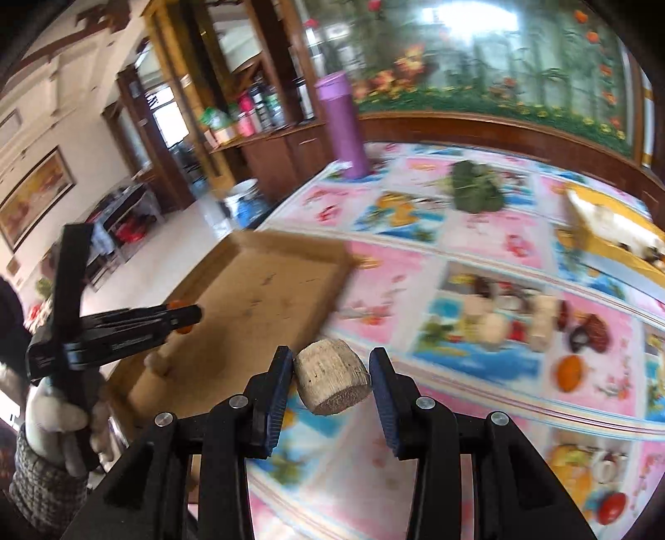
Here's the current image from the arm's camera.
Q: Which is nearer to us in this shot, the point at (x=204, y=299) or the point at (x=324, y=439)?
A: the point at (x=324, y=439)
Q: Relative to the point at (x=333, y=476), how far back does the point at (x=140, y=168) sit, in inches?
A: around 120 inches
Q: What's the range from the camera to the point at (x=345, y=250), in inches?
A: around 11 inches
Q: Is it the case that the point at (x=205, y=241) is closer to the camera than the point at (x=380, y=261)? Yes or no?
A: no
Q: What's the spatial distance between the point at (x=380, y=261) and the point at (x=204, y=299), in inches?
A: around 10 inches
